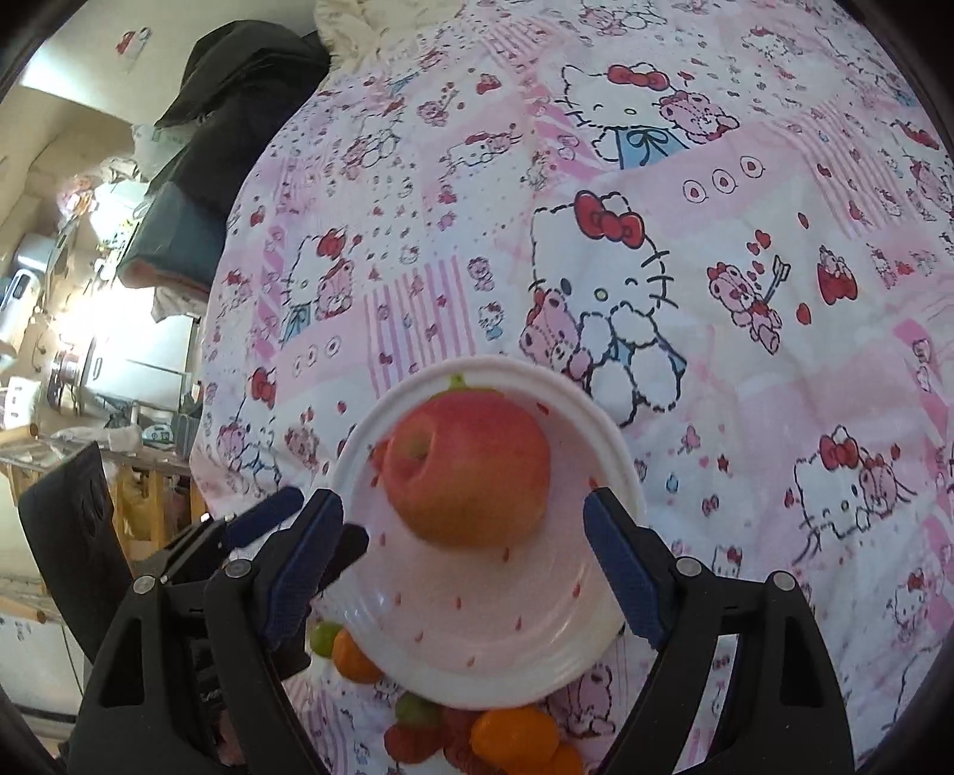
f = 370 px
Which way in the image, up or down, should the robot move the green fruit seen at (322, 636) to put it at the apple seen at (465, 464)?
Up.
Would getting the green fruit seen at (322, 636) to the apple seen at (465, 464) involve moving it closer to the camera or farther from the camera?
Closer.
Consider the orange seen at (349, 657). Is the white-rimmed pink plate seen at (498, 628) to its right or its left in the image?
Right.
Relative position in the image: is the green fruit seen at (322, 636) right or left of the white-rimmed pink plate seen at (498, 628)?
Left.
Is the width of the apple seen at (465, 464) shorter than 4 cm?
Nope.
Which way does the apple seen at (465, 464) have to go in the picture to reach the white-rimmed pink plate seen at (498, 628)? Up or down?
Down.
